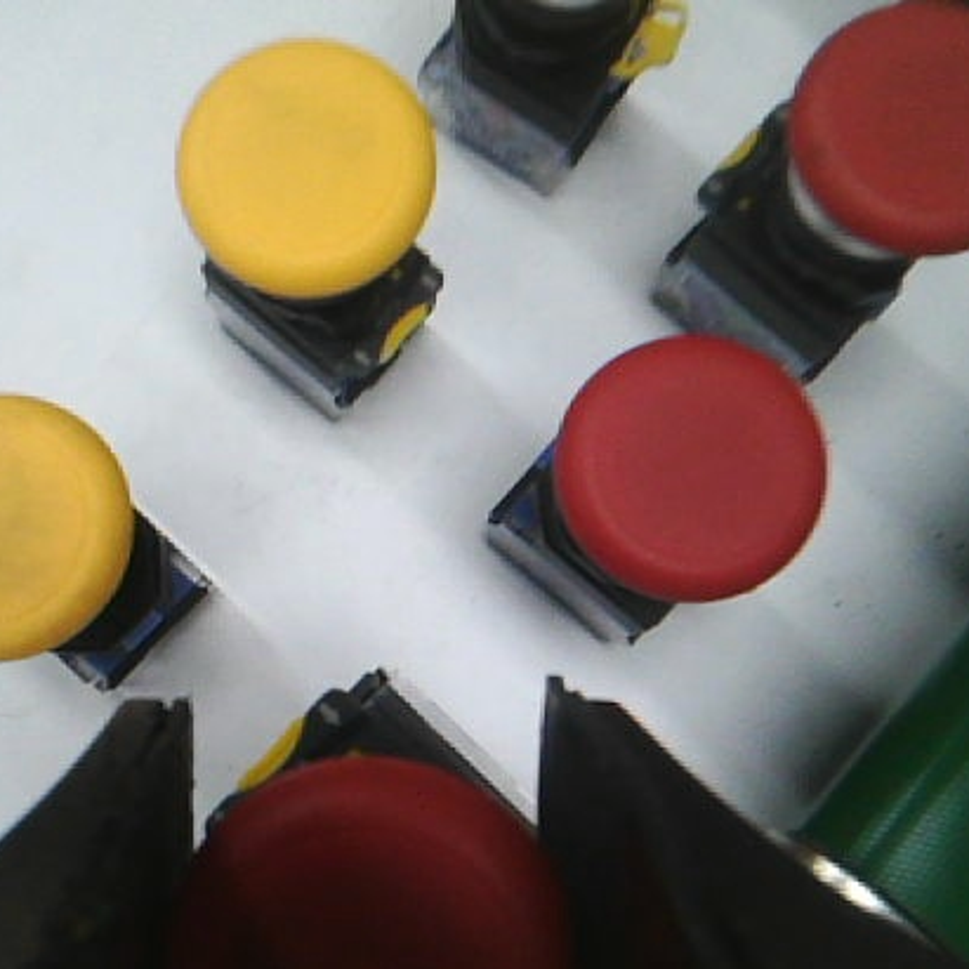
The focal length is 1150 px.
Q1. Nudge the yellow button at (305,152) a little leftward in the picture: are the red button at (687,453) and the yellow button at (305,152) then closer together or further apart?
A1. further apart

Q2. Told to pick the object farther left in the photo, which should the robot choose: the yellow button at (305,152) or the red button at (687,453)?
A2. the yellow button

